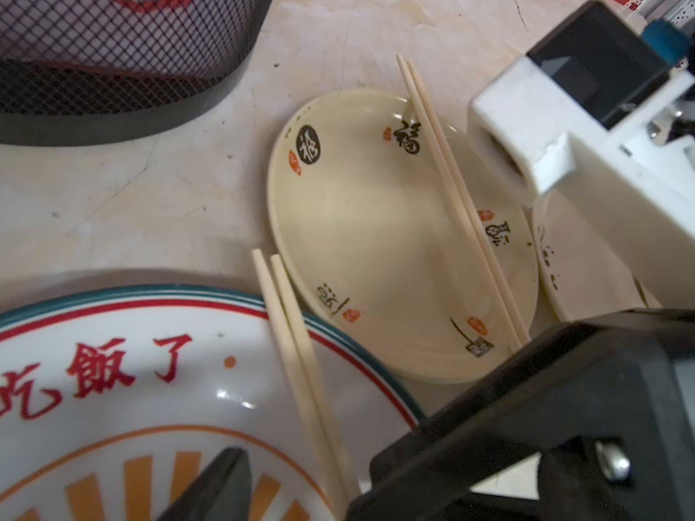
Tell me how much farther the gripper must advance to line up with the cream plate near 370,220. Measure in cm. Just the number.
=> 12.6
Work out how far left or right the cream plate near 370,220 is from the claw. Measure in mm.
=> left: 10
